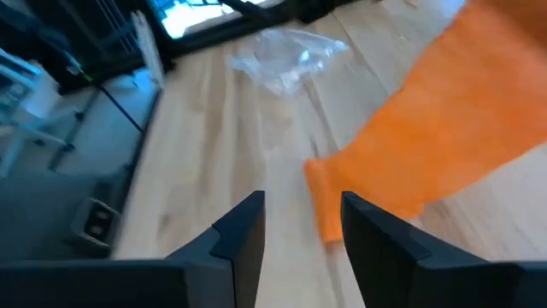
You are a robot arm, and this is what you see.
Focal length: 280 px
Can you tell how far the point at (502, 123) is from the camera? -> Around 0.280 m.
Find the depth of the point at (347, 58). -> Depth: 0.437 m.
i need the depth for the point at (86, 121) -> It's roughly 2.020 m from the lens.
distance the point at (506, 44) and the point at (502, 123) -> My estimate is 0.154 m.
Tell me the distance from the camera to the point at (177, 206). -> Close to 0.329 m.
